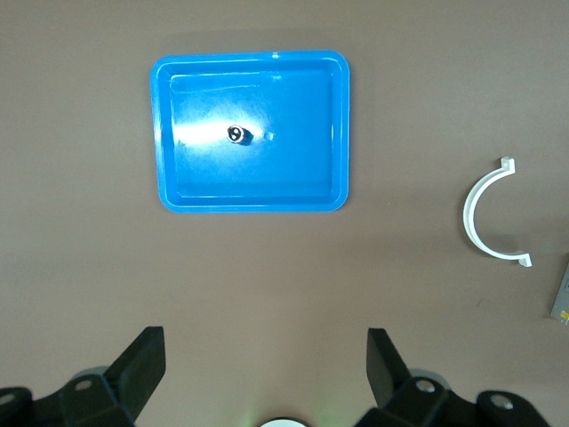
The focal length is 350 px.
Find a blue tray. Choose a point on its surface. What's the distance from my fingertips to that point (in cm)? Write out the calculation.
Where the fingertips would meet: pixel (265, 347), depth ≈ 16.4 cm
Blue tray: pixel (252, 126), depth ≈ 60.8 cm
Forward = object depth - fingertip depth = 60.8 - 16.4 = 44.4 cm
Right of the fingertips ≈ -5.2 cm
Down from the fingertips ≈ -22.2 cm
Straight-line distance = √(forward² + right² + down²) = √(44.4² + (-5.2)² + (-22.2)²) = 49.9 cm
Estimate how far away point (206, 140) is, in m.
0.615
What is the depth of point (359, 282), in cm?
65.0
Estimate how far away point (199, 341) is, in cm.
68.7
